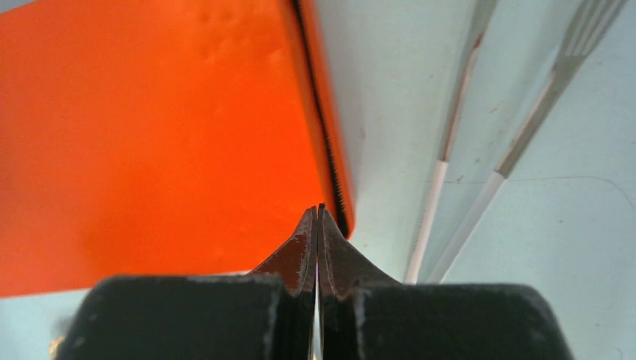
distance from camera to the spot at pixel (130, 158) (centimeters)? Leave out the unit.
25.3
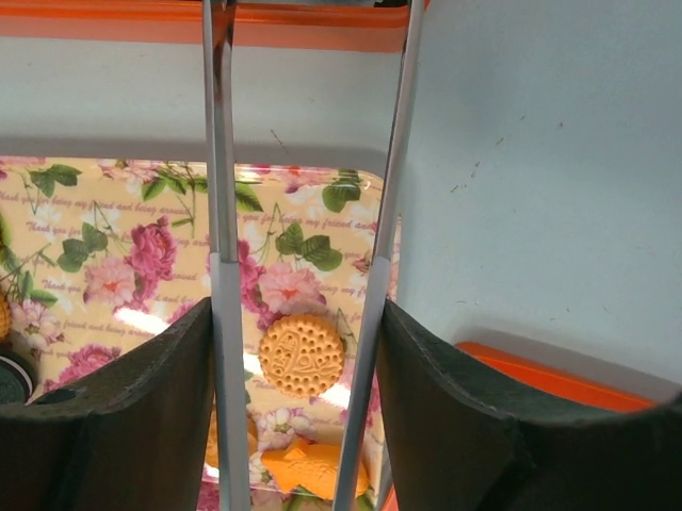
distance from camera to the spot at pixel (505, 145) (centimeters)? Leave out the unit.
23.7
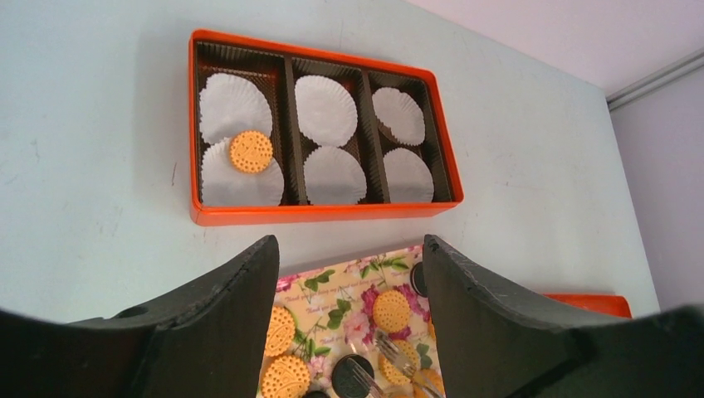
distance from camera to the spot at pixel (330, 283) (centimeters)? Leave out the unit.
40.5
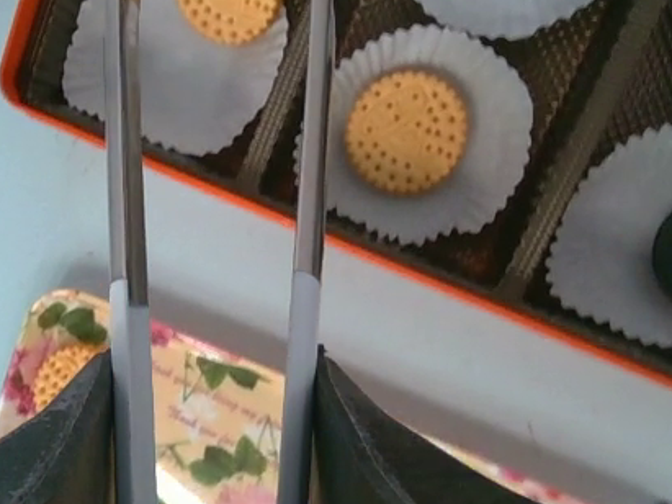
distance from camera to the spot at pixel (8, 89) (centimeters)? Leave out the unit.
26.5
